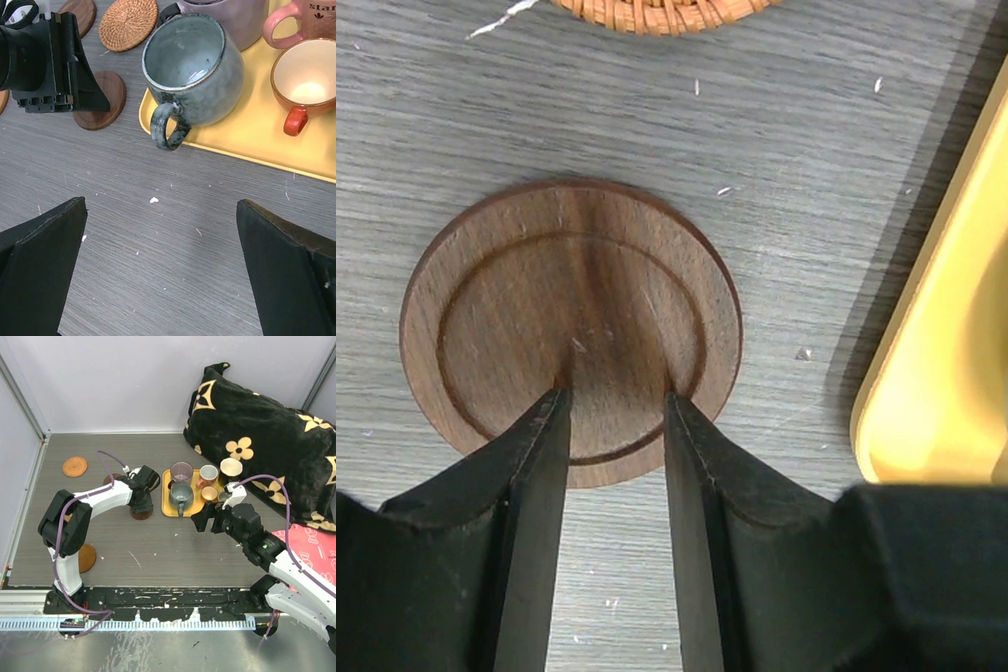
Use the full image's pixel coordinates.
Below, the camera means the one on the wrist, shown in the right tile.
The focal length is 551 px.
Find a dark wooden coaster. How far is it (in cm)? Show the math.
Pixel: (573, 301)
Opposite edges: (411, 276), (736, 380)
Span in pixels = √((736 − 411)² + (380 − 276)²) = 341 px
True span ≈ 8.8 cm
Distance from the camera = focal length × true span / span in pixels = 551 × 8.8 / 341 = 14.2 cm
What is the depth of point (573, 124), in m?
0.126
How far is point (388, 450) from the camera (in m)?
0.161
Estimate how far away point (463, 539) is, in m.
0.052
